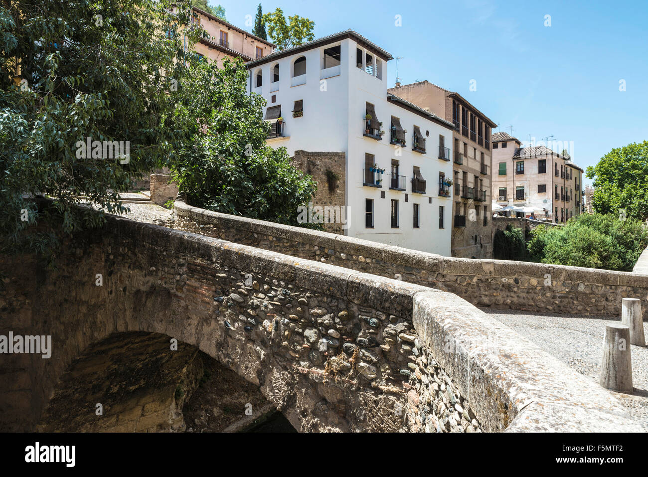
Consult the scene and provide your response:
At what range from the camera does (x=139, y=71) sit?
6945mm

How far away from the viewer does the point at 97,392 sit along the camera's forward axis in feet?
27.1

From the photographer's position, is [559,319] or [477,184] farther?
[477,184]

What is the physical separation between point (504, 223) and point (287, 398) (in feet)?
125

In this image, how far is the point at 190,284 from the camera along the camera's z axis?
5.51m

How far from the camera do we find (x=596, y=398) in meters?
1.86

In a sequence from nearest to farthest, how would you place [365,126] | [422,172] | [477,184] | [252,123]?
[252,123] < [365,126] < [422,172] < [477,184]

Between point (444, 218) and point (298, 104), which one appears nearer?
point (298, 104)

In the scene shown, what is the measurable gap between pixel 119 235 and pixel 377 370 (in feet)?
17.0

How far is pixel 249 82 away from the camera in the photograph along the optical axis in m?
24.6

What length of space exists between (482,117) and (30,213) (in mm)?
35501

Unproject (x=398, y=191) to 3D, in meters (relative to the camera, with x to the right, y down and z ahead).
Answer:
(4.29, -2.74, 23.48)

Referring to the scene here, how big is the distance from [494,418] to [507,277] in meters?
5.51

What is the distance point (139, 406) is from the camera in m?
9.04

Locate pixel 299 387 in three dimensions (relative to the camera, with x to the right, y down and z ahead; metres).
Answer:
(-0.25, 1.56, 4.25)

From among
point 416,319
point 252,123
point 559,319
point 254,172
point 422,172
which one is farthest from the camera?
point 422,172

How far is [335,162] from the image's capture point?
19438 millimetres

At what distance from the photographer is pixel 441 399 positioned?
9.14 ft

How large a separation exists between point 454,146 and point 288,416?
28851 millimetres

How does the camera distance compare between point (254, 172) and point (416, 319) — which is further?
point (254, 172)

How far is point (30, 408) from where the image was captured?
27.7 ft

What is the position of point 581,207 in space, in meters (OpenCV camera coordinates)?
(37.21, -4.53, 58.44)

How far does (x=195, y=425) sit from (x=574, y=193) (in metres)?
57.1
